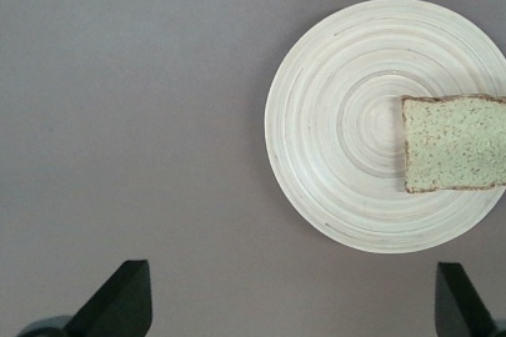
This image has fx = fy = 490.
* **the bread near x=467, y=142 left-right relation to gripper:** right
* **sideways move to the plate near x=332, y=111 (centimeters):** 2.1 to the right
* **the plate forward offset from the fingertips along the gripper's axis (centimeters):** 43.1
